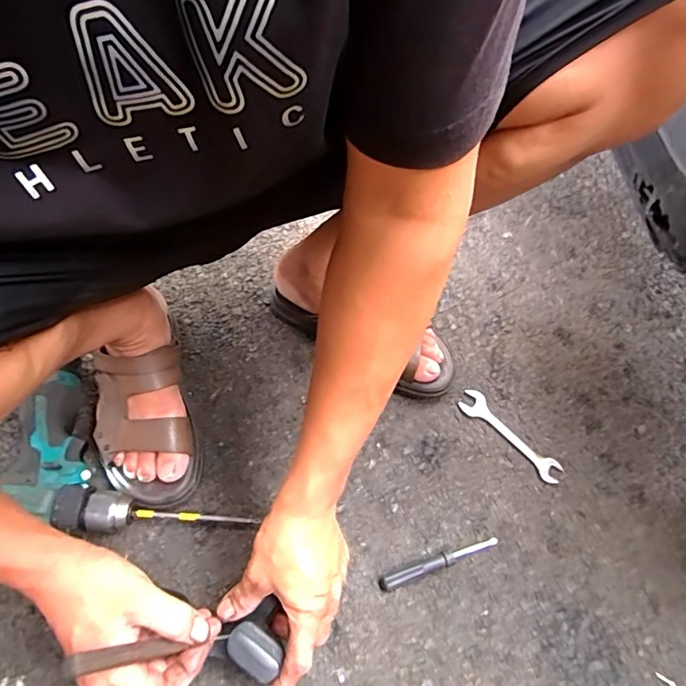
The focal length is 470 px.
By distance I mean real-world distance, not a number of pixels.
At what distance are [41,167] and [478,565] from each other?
19.79 inches

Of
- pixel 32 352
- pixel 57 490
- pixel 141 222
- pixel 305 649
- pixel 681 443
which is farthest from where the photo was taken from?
pixel 681 443

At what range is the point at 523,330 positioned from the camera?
0.65 metres

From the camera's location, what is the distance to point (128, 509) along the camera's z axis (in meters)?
0.46

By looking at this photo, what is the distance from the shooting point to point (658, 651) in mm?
463

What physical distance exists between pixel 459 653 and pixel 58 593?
0.36m

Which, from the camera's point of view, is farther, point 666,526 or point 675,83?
point 666,526

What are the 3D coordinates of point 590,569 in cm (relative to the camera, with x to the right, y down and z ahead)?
(26.1, 23.8, 49.9)

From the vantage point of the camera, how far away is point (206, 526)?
0.49 meters

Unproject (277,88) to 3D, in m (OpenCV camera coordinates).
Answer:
(-0.026, -0.100, 0.186)

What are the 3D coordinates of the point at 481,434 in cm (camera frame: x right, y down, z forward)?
(16.6, 11.0, 56.7)

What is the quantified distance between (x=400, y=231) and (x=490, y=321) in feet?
1.39

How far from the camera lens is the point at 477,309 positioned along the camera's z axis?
663 mm

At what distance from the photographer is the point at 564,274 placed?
70.5cm

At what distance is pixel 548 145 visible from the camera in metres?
0.32

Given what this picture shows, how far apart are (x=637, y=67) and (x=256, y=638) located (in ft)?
1.59

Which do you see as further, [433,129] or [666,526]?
[666,526]

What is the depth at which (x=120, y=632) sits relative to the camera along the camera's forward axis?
0.32 m

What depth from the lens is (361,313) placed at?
0.29m

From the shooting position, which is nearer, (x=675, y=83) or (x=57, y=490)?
(x=675, y=83)

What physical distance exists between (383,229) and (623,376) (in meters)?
0.51

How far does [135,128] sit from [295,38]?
0.08 metres

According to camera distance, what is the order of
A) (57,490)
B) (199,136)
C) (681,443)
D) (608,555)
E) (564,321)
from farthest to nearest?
1. (564,321)
2. (681,443)
3. (608,555)
4. (57,490)
5. (199,136)
